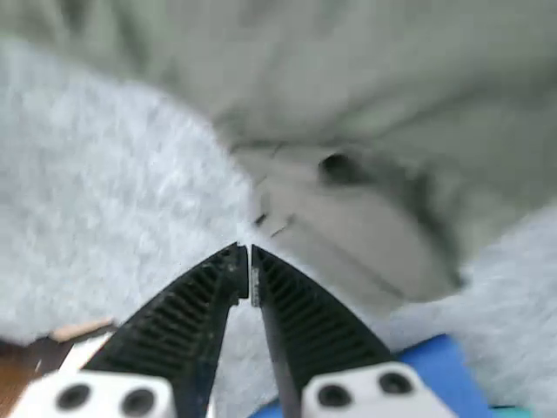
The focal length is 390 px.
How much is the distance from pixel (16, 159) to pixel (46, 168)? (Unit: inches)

0.6 in

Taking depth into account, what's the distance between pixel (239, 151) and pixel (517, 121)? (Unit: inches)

4.4 in

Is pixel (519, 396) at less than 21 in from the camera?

yes

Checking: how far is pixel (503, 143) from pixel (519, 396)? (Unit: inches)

7.0 in

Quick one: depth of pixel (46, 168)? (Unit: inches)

7.5 in

